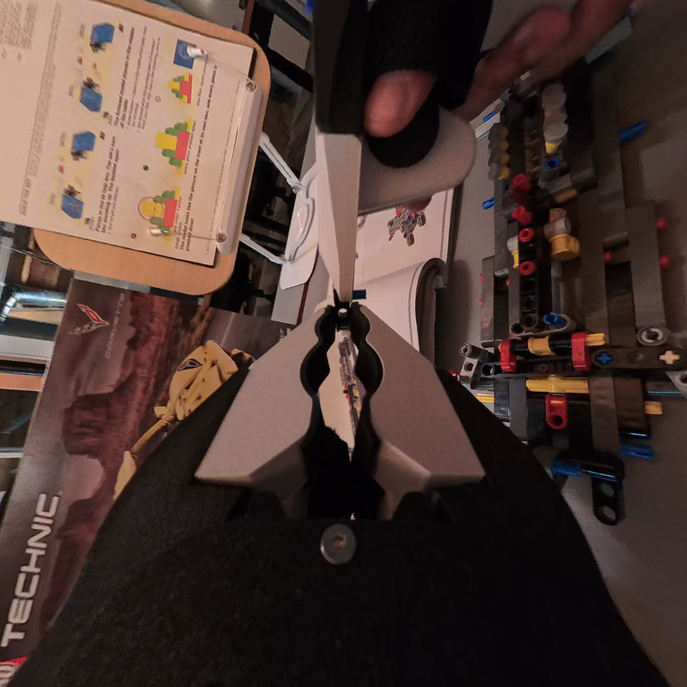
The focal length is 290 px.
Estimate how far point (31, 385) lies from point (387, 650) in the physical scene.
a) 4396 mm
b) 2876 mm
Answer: b
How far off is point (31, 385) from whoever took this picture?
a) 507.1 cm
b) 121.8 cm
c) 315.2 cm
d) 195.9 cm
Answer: d
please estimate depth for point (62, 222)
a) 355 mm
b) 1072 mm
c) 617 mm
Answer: a
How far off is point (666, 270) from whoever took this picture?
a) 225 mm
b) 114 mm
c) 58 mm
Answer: b
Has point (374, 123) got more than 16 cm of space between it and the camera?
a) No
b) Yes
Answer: a
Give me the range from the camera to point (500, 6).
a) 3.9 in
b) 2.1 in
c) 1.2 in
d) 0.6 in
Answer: a
